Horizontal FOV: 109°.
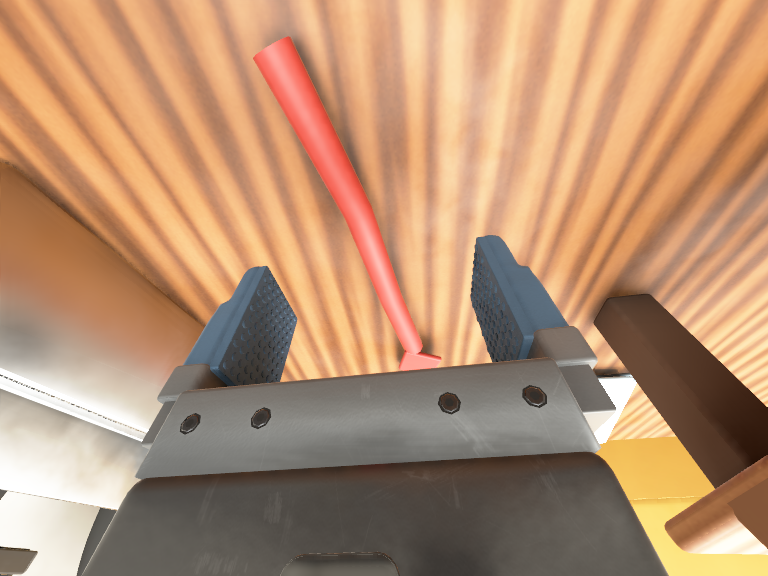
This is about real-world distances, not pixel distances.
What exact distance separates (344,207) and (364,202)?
0.012 m

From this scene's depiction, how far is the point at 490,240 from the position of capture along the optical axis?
109 mm

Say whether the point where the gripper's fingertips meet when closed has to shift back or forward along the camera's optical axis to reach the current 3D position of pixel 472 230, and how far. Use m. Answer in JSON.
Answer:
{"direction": "forward", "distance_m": 0.053}

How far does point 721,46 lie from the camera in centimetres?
12.1

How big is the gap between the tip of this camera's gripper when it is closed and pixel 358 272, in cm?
7.8

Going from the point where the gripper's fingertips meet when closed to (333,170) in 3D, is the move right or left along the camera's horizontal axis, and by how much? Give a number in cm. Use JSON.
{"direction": "left", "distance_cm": 2.2}

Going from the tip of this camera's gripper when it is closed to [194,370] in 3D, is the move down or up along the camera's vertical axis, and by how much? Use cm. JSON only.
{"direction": "down", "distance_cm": 2.7}

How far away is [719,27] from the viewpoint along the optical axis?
0.117 metres

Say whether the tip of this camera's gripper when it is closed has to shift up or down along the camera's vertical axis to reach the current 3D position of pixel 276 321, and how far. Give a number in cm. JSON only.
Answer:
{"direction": "down", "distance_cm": 1.8}

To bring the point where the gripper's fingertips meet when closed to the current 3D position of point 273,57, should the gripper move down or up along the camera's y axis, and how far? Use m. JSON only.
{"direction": "up", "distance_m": 0.089}

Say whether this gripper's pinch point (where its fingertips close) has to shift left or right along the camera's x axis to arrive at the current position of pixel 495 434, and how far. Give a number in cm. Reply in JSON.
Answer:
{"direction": "right", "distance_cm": 2.6}

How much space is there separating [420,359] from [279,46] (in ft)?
0.760

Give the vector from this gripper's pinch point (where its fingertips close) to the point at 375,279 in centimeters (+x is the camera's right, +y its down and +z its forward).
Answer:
(-0.2, -0.4, 5.9)

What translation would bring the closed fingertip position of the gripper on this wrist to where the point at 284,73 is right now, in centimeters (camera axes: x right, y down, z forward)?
(-3.7, -8.6, -1.9)

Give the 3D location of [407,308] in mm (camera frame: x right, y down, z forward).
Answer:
(19, 17, 226)

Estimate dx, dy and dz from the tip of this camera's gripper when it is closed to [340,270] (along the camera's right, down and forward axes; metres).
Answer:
(-0.029, -0.011, 0.075)

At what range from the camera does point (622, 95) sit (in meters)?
0.133

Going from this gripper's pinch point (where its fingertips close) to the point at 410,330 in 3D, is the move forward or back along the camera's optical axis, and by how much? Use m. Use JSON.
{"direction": "forward", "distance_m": 0.099}

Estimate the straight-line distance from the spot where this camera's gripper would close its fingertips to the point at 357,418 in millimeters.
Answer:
78
